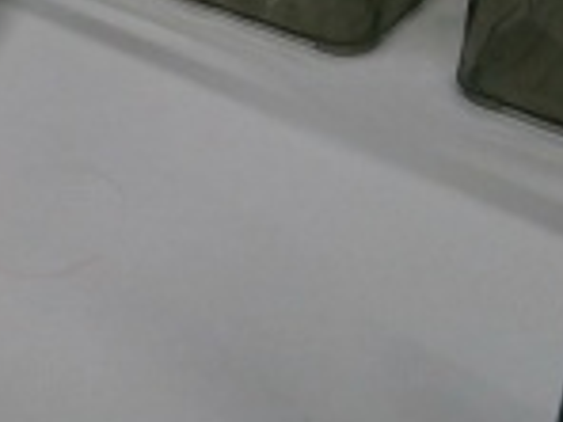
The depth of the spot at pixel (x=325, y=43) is 24.8 centimetres.
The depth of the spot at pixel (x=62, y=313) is 18.0 centimetres.
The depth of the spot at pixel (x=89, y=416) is 16.1 centimetres.
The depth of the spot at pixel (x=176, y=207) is 20.3 centimetres.
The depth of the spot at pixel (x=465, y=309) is 18.0 centimetres.
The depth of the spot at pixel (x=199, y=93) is 23.5 centimetres.
